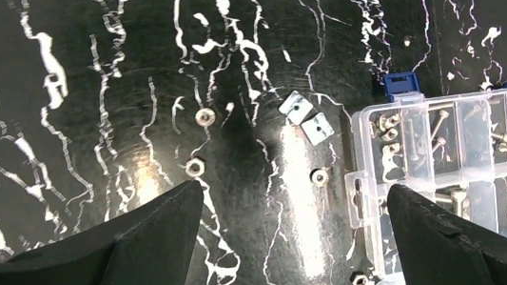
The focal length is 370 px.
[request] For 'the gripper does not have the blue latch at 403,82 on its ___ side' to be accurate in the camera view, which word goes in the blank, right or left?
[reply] left
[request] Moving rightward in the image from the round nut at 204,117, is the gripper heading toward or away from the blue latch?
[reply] toward
